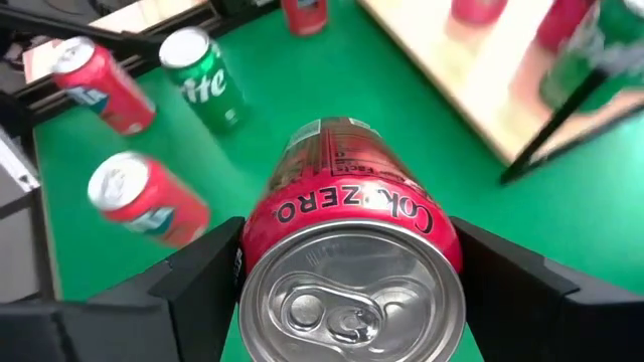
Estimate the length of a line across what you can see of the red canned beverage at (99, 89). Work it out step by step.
True size ≈ 6.1 cm
Edge pixels: (86, 105), (120, 67)
Size in pixels = √((120 - 86)² + (105 - 67)²) = 51 px
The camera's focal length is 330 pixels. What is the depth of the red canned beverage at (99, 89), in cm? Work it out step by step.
Distance from the camera = focal length · true size / size in pixels = 330 · 6.1 / 51 = 39.5 cm
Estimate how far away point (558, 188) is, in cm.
35.2
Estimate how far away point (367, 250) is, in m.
0.074
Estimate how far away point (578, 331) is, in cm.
5.8
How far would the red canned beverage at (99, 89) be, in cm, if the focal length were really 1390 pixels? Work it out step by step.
Distance from the camera = focal length · true size / size in pixels = 1390 · 6.1 / 51 = 166.3 cm
